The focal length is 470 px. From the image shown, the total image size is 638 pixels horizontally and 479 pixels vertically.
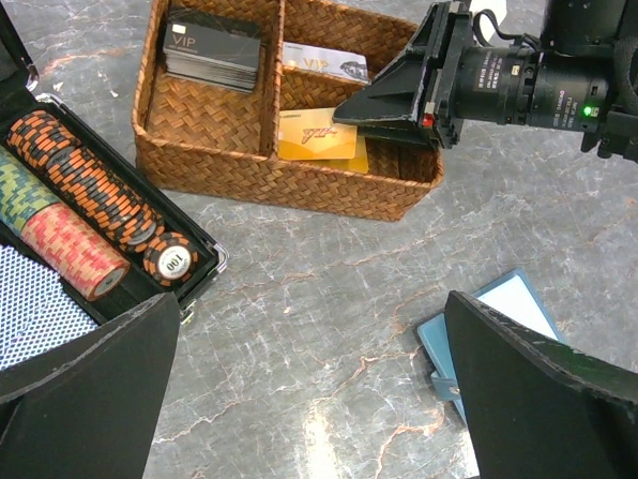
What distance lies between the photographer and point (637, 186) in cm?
60.7

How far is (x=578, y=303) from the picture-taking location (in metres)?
0.50

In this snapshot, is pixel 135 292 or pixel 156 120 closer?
pixel 135 292

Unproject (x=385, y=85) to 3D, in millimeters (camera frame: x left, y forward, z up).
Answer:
(-56, 392, 130)

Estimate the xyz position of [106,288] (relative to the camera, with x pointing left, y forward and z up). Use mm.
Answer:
(156, 339, -36)

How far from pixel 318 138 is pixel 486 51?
0.15 m

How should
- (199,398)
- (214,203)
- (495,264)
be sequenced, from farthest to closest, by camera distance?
(495,264) → (214,203) → (199,398)

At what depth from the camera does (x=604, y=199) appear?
1.894ft

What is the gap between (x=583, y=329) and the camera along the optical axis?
494 millimetres

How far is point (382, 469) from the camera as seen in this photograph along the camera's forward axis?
378 mm

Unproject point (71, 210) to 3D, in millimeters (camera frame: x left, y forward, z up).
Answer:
(184, 343, 21)

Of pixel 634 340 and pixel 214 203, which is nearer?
pixel 214 203

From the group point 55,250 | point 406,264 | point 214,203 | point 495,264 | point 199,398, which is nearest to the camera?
point 55,250

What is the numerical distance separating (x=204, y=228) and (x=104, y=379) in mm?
319

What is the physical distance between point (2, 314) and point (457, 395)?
0.35 m

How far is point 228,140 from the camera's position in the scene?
44.0 centimetres

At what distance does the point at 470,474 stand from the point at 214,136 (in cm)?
38.1

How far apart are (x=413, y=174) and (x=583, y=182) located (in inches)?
10.83

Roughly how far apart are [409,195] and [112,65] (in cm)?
30.4

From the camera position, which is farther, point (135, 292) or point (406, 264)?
point (406, 264)

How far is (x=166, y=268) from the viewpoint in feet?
1.18

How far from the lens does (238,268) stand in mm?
404

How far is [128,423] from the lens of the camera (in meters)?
0.11
